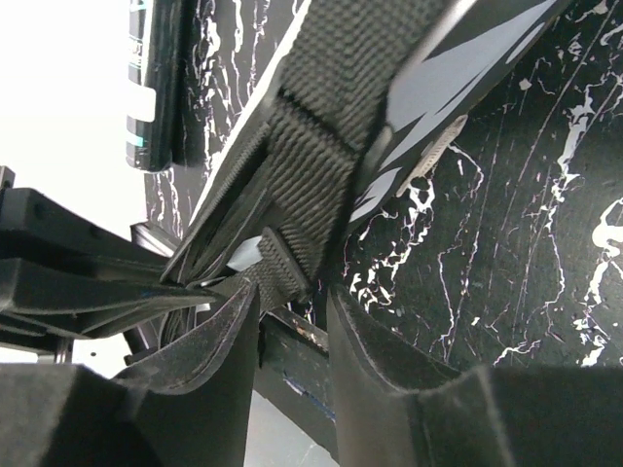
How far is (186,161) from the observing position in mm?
598

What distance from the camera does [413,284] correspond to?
351mm

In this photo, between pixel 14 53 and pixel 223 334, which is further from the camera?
pixel 14 53

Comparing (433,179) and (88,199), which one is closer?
(433,179)

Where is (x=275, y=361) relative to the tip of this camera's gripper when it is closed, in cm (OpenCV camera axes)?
(-3.9, 14.2, 38.5)

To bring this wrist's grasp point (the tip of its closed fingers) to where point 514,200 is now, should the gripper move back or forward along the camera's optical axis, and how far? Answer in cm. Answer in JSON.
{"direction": "forward", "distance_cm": 12.9}

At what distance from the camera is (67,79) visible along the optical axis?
0.65 meters

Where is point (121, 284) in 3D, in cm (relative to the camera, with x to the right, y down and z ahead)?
(-10.2, 2.7, 22.1)

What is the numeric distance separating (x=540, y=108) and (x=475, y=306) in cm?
14.3

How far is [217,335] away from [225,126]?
447 mm

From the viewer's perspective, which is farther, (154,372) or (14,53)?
(14,53)

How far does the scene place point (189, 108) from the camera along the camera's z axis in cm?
56.1

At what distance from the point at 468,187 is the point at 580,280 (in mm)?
90

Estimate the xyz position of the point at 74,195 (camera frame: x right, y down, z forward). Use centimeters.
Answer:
(-40.9, -6.6, 70.9)

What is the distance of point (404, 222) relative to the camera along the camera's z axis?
345mm

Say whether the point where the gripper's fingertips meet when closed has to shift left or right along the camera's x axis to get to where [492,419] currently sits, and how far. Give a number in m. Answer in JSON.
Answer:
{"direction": "right", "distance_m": 0.020}

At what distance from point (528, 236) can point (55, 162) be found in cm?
69.6

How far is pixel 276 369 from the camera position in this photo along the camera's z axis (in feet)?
1.75

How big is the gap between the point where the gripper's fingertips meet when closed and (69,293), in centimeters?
11.8

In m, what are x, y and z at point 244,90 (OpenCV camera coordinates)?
(-0.074, -0.158, 0.464)

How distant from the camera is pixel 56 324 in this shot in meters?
0.21

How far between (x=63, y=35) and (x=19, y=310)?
0.62 m

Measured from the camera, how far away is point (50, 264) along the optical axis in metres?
0.20

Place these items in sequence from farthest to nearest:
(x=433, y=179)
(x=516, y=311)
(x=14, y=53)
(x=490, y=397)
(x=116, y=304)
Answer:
1. (x=14, y=53)
2. (x=433, y=179)
3. (x=516, y=311)
4. (x=116, y=304)
5. (x=490, y=397)

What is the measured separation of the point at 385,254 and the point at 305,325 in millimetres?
155

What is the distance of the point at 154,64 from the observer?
51.3 centimetres

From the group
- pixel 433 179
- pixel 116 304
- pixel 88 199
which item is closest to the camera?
pixel 116 304
